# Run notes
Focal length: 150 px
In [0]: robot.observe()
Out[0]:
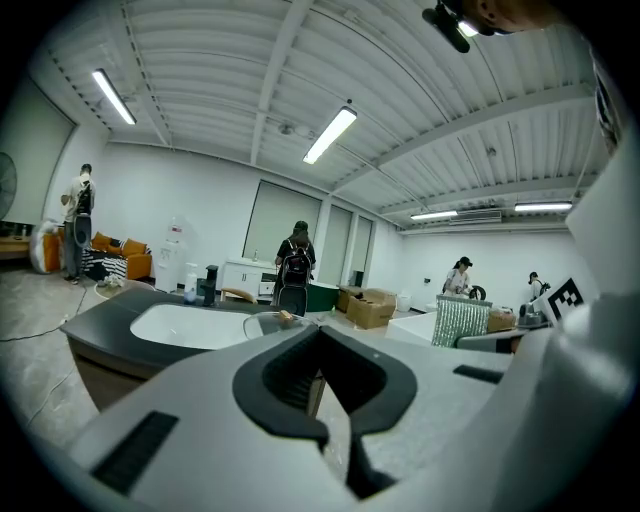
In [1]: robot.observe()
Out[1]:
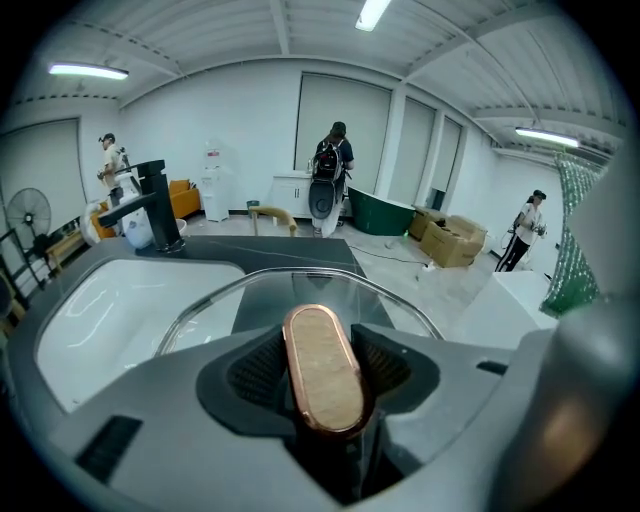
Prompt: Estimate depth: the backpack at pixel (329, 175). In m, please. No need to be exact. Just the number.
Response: 1.6

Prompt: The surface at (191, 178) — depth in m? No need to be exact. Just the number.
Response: 2.1

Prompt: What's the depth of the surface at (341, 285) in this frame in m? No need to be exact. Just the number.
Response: 0.2

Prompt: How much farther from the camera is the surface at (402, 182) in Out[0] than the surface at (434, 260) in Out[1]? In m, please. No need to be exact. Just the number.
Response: 0.9

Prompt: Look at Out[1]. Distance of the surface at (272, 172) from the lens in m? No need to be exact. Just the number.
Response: 2.4

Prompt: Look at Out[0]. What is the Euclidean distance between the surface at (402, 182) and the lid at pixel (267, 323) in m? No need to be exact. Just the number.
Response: 3.4

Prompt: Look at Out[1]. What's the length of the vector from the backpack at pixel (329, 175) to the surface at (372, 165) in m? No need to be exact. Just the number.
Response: 1.4

